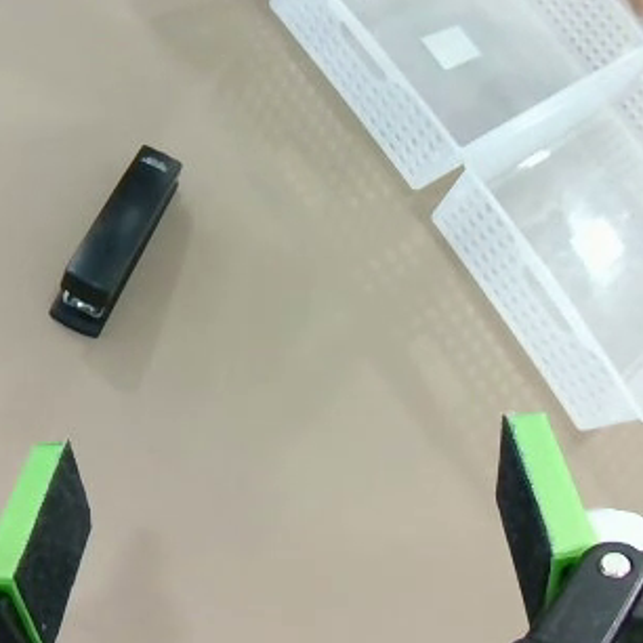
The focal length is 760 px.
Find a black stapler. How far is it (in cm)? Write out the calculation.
Pixel: (120, 242)
Endpoints: (69, 326), (162, 152)
Apparent size = sqrt((162 - 69)**2 + (326 - 152)**2) = 197 px
True size ~ 11.9 cm
Depth = focal length * true size / apparent size = 760 * 11.9 / 197 = 45.9 cm
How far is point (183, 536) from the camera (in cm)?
40.7
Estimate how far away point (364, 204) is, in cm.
53.3
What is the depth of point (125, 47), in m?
0.54
